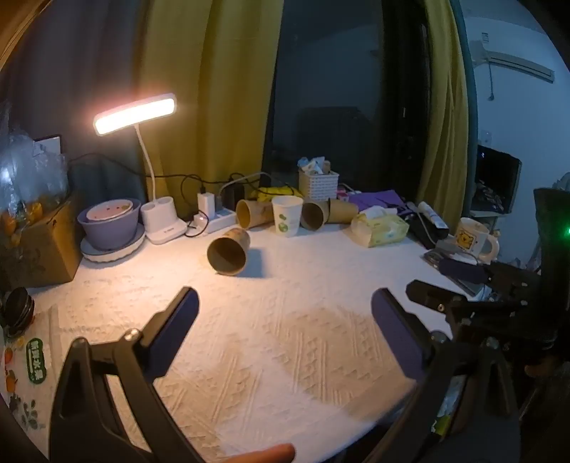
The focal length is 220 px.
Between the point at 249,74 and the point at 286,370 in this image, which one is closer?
the point at 286,370

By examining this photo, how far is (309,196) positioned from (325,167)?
4.09 inches

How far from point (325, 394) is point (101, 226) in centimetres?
46.5

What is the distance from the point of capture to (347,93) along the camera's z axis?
789mm

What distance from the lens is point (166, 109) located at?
0.986ft

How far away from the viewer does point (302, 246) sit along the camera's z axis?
0.471 metres

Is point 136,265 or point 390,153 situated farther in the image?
point 390,153

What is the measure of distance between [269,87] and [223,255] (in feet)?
1.402

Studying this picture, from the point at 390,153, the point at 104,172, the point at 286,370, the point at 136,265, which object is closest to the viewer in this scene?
the point at 286,370

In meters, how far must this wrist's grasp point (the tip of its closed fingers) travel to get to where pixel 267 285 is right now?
0.230

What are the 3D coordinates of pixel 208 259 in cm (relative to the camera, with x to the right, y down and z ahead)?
(-13.0, 5.0, 36.3)

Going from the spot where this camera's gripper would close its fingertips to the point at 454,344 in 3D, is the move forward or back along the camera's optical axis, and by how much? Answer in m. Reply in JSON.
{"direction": "back", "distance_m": 0.075}

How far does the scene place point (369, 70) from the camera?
814 mm

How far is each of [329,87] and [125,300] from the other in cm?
92.6

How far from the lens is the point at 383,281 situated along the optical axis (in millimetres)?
366

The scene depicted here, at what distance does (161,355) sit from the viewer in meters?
0.066

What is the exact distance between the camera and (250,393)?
18.3 cm

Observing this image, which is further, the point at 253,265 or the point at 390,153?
the point at 390,153

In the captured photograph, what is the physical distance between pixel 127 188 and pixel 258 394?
1.684 feet

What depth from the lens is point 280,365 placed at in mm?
220

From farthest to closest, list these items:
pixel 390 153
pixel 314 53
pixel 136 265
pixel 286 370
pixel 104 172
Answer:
pixel 390 153 → pixel 314 53 → pixel 104 172 → pixel 136 265 → pixel 286 370

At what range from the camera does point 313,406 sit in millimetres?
171

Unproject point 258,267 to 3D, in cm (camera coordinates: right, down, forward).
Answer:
(-4.6, 6.8, 39.8)

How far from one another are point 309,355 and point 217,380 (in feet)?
0.369

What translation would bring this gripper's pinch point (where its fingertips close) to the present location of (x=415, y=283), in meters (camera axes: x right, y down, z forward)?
(0.106, 0.007, 0.017)

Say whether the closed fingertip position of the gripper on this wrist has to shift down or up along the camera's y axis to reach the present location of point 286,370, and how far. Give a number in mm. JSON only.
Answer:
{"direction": "down", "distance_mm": 126}

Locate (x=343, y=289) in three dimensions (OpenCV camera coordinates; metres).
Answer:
(0.100, 0.099, 0.349)
